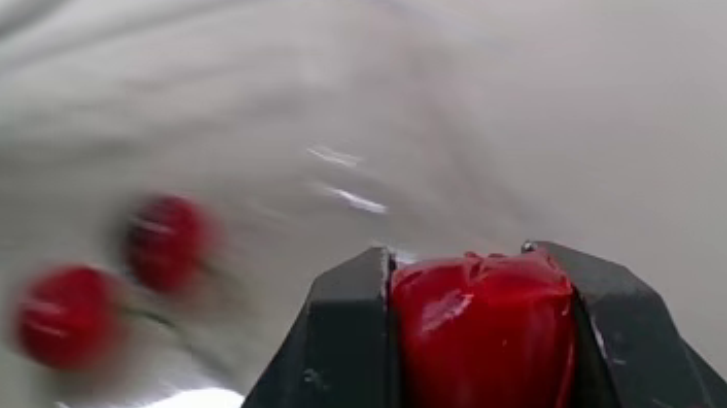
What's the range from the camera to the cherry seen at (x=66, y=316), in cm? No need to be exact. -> Somewhere near 24 centimetres.
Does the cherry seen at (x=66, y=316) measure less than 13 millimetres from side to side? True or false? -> false
